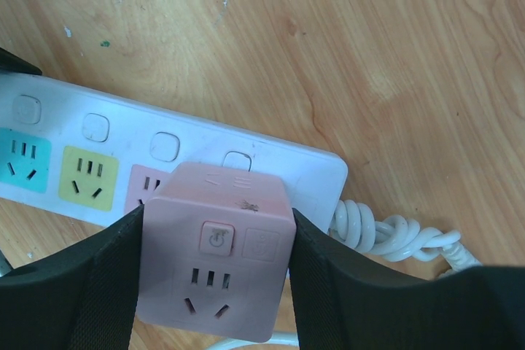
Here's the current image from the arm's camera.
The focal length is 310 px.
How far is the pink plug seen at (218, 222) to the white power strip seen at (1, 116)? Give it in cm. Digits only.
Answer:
15.1
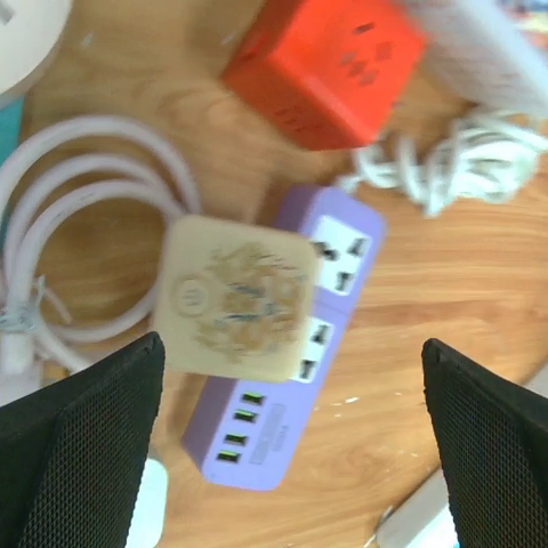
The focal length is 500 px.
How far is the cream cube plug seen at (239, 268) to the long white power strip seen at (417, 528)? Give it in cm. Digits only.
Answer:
25.4
